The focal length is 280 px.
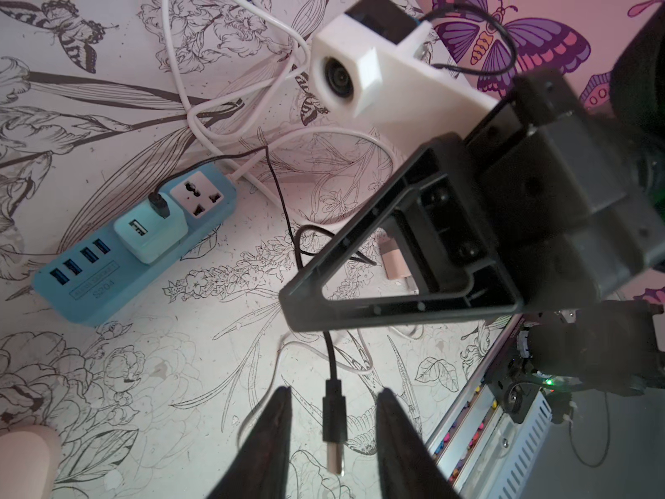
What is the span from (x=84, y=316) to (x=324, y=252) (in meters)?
0.21

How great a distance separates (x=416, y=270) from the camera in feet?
0.39

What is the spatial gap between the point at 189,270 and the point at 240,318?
6.4 centimetres

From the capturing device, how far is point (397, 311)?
3.69 inches

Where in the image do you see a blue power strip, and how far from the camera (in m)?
[135,254], 0.197 m

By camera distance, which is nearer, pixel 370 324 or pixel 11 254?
pixel 370 324

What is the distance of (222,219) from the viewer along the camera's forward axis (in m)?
0.28

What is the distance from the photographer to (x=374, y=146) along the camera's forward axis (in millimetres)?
403

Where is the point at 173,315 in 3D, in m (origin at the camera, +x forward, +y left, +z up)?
(0.252, 0.142, -0.055)

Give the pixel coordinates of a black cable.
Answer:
[282, 194]

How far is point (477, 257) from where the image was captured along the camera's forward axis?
0.307 ft

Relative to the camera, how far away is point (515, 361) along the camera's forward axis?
384 mm

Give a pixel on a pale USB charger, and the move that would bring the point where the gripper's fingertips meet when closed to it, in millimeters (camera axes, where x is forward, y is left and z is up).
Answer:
[153,232], offset (99, 125, 60)

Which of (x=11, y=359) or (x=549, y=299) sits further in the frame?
(x=11, y=359)

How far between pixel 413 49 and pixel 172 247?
0.713ft

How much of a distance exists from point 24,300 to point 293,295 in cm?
25.3

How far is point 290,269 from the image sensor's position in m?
0.30

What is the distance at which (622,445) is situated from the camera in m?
0.43

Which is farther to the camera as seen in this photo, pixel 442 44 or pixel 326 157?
pixel 442 44

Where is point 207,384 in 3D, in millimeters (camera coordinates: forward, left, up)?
(248, 109, -110)
